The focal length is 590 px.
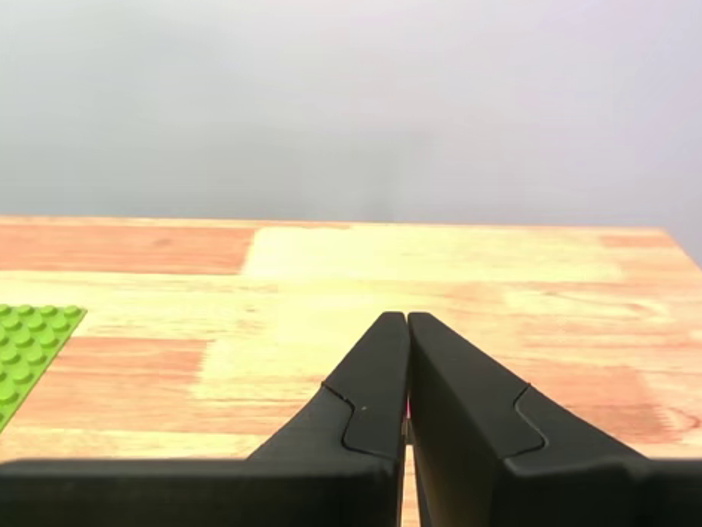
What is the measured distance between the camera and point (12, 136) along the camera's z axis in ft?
3.465

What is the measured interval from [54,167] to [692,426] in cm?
109.6

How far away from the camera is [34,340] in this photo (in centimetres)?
38.3

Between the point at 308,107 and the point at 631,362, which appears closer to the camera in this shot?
the point at 631,362

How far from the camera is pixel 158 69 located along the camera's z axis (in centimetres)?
98.2

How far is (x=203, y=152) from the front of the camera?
41.61 inches

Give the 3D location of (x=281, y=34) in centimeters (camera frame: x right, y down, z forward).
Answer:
(-11.4, -37.5, 94.5)

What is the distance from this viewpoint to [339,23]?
931 mm

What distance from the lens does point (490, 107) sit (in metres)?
0.988

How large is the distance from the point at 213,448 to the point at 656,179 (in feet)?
3.212

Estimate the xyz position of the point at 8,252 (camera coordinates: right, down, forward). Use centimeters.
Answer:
(-28.2, -0.9, 48.3)

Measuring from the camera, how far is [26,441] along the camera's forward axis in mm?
316

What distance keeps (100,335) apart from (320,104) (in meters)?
0.699

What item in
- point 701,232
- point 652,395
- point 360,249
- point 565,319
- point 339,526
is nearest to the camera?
point 339,526

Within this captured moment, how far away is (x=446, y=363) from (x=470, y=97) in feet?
3.165

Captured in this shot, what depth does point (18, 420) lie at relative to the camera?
327mm

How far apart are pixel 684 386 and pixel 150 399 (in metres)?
0.313

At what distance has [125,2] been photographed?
3.047 ft

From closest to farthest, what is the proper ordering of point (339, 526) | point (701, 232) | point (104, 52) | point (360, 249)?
point (339, 526) < point (360, 249) < point (104, 52) < point (701, 232)

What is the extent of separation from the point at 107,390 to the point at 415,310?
203 millimetres

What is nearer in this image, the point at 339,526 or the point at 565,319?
the point at 339,526

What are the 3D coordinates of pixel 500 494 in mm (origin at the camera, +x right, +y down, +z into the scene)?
(15, 23, 60)

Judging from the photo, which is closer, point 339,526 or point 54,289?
point 339,526
